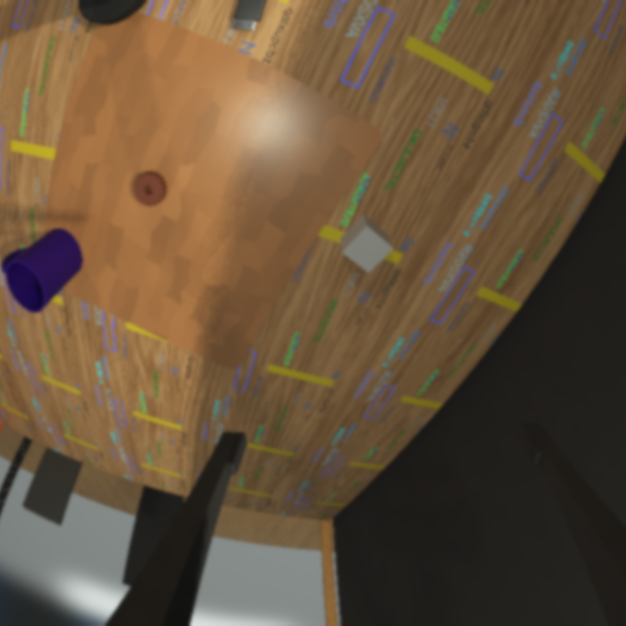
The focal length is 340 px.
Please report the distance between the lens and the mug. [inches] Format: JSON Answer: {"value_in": 10.6}
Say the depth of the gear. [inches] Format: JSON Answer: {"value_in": 11.6}
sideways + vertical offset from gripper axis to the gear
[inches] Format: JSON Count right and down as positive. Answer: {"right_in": -8.6, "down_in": -3.6}
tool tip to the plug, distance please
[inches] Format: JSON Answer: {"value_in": 13.8}
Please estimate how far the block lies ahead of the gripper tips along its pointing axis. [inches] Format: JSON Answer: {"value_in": 10.1}
